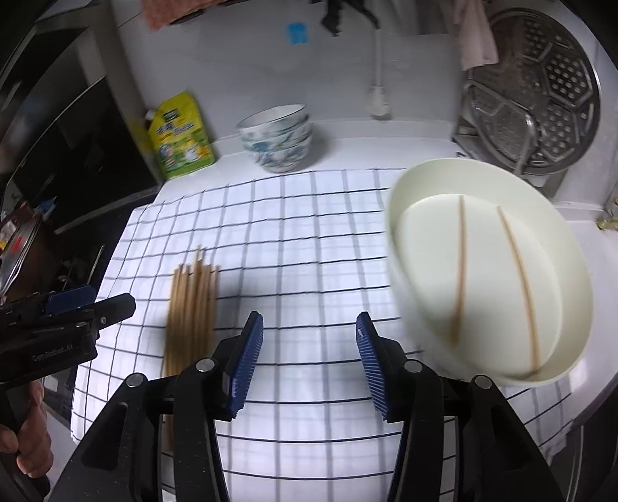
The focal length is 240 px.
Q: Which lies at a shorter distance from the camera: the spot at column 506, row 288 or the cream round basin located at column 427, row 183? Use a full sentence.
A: The nearer to the camera, of the spot at column 506, row 288 and the cream round basin located at column 427, row 183, is the spot at column 506, row 288.
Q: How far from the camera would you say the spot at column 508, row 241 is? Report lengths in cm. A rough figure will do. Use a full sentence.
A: Along the camera's viewing axis, the spot at column 508, row 241 is 25 centimetres out.
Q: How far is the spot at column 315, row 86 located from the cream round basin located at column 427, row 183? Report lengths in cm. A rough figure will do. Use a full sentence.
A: Measured point to point, the spot at column 315, row 86 and the cream round basin located at column 427, row 183 are 29 centimetres apart.
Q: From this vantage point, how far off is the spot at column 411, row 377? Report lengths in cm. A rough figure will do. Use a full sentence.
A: The spot at column 411, row 377 sits 7 centimetres from the camera.
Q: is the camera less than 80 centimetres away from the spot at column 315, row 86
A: yes
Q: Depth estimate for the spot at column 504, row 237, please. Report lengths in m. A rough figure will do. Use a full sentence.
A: The camera is separated from the spot at column 504, row 237 by 0.25 metres.
